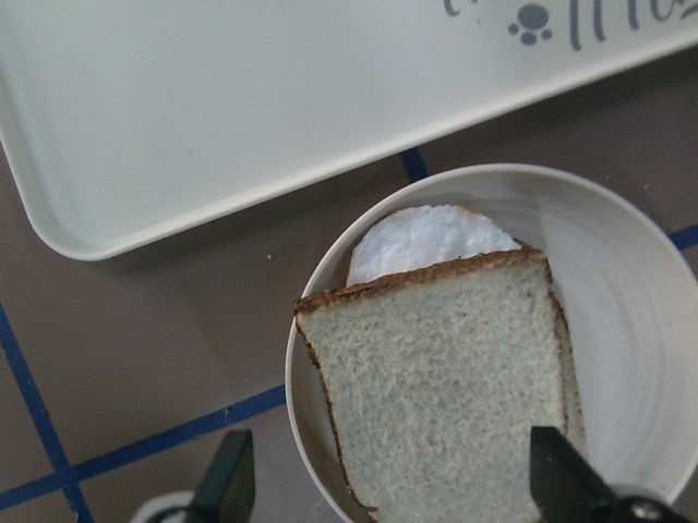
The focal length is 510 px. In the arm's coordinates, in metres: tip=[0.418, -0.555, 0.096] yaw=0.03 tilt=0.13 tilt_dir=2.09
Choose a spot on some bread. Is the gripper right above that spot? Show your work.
Bread: at (447, 381)
Going straight down, the gripper lands at: (387, 394)
Offset right in the picture ≈ 0.026 m
Offset up in the picture ≈ 0.005 m
Picture right, in the arm's axes = (cos(yaw), sin(yaw)) = (cos(0.03), sin(0.03)) = (1.000, 0.030)
Picture up, in the arm's axes = (-sin(yaw), cos(yaw)) = (-0.030, 1.000)
Move = offset right × picture right + offset up × picture up = 0.026 × (1.000, 0.030) + 0.005 × (-0.030, 1.000) = (0.026, 0.006) m
New position = tip + move = (0.418, -0.555) + (0.026, 0.006) = (0.444, -0.549) m
Distance to move = √(0.026² + 0.006²) = 0.027 m
Lined up (within 0.02 m)? 0.027 ≥ 0.02, so no
